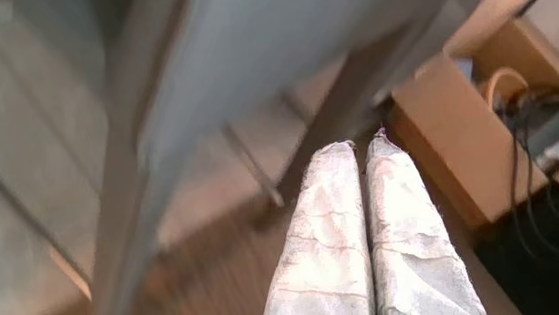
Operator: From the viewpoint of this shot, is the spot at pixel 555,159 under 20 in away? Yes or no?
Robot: no
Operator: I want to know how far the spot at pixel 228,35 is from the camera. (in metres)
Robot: 0.263
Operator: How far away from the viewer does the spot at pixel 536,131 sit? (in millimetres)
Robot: 1043
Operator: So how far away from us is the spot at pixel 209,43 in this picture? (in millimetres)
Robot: 258
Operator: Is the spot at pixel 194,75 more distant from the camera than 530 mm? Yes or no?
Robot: no
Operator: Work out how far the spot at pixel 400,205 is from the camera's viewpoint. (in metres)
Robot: 0.106
